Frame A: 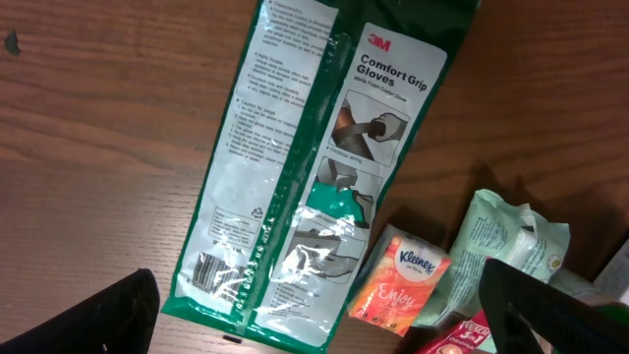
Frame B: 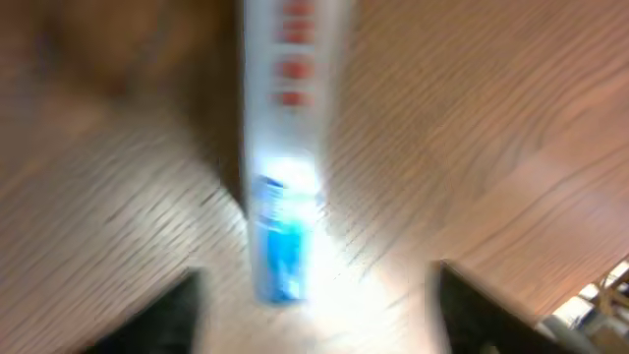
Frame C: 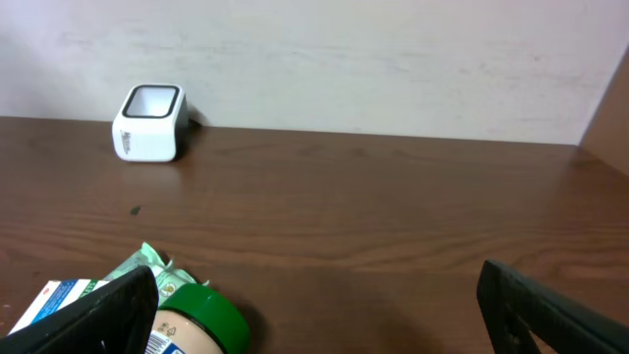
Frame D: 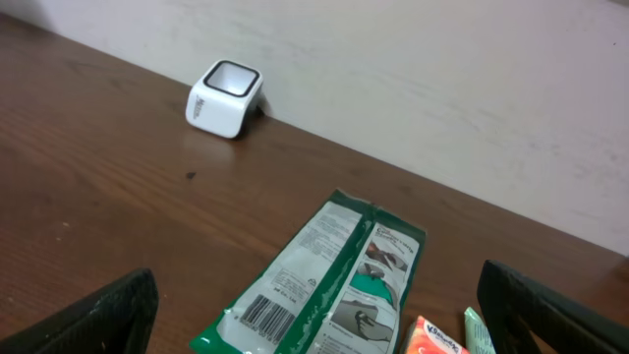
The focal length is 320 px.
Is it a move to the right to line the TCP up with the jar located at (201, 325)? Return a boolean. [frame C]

False

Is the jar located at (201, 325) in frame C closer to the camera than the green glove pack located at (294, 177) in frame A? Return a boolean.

True

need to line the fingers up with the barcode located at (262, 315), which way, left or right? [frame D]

Left.

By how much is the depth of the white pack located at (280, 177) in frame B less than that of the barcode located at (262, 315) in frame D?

0.126 metres.

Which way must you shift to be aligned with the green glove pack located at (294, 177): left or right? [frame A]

Left.

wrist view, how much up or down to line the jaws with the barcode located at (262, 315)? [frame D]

Down 0.136 metres.

